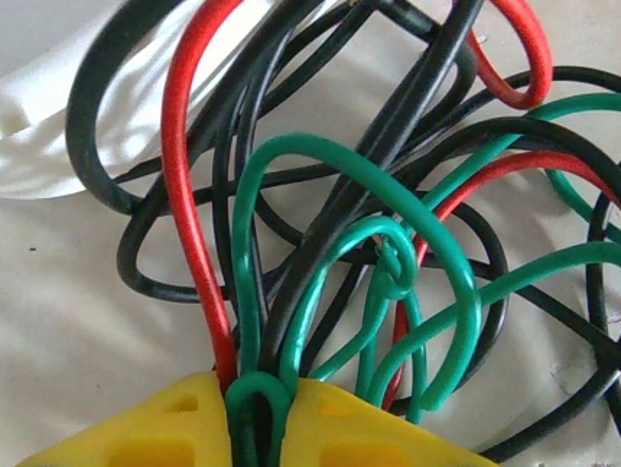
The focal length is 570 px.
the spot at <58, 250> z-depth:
125 mm
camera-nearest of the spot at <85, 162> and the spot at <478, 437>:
the spot at <85, 162>
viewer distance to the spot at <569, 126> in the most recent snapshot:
137 mm
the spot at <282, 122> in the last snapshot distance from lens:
134 mm
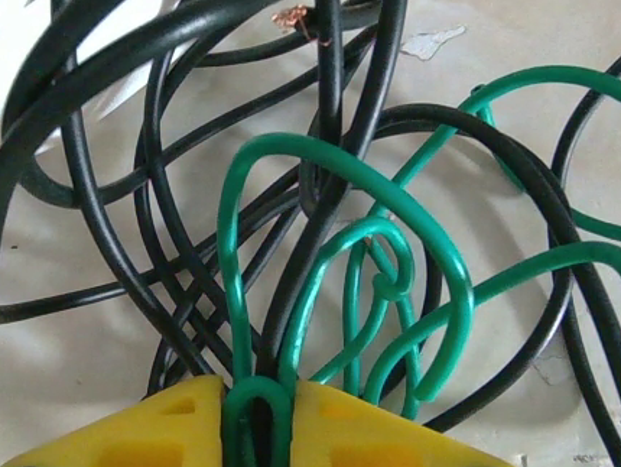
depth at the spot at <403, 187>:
125 mm
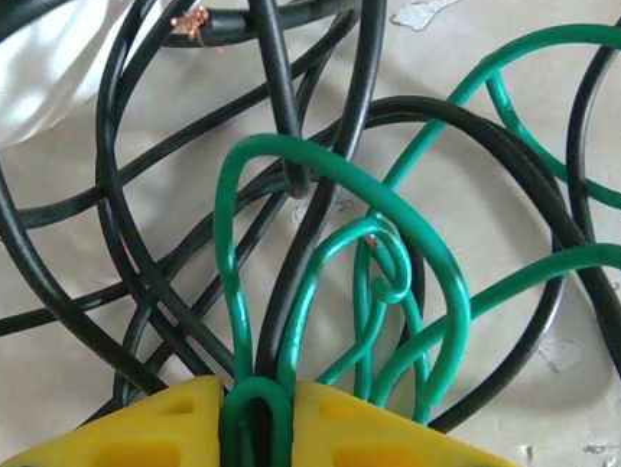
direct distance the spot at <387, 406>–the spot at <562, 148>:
65 mm
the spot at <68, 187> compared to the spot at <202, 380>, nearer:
the spot at <202, 380>
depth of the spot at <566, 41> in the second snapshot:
140 mm
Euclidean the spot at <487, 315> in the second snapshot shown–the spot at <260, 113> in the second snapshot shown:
68 mm
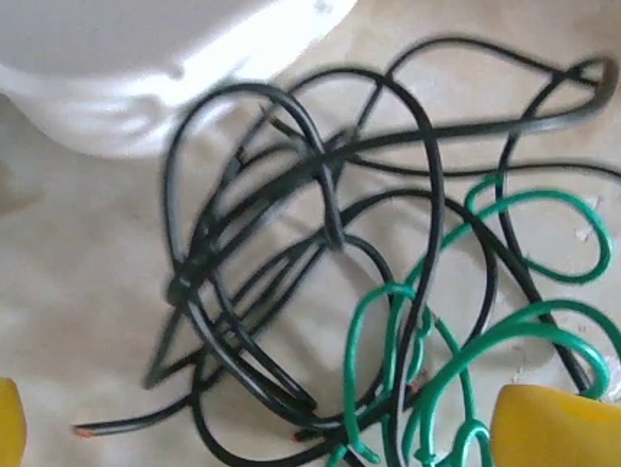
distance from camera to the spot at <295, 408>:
166 mm
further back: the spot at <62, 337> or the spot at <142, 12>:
the spot at <142, 12>
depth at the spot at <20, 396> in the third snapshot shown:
116 mm
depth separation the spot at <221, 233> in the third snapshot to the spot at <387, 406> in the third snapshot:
27 mm
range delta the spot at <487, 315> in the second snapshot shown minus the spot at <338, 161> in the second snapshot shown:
53 mm
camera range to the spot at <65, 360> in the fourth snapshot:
169 mm
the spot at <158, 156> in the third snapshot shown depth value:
123 mm
